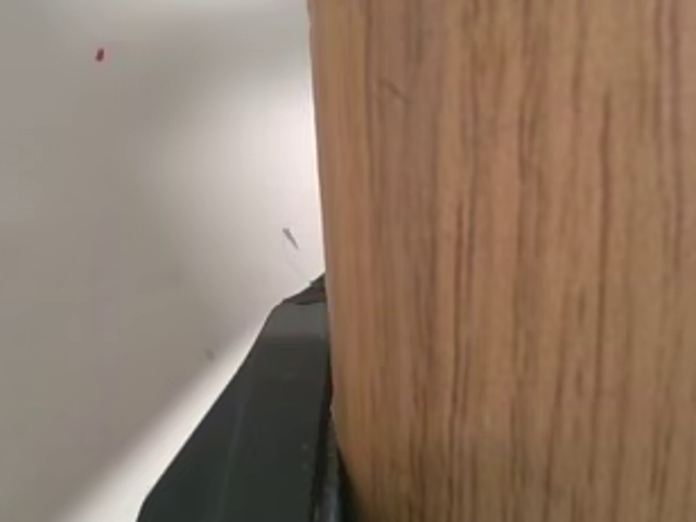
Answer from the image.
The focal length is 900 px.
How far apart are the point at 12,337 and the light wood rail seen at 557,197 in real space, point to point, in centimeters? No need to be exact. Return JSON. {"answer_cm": 15}
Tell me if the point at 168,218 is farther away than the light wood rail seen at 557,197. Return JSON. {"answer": true}
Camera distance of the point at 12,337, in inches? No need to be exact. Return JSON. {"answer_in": 7}
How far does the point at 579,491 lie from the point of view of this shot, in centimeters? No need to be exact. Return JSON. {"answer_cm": 6}
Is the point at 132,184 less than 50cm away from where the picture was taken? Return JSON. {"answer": true}
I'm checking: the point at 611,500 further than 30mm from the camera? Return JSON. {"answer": true}
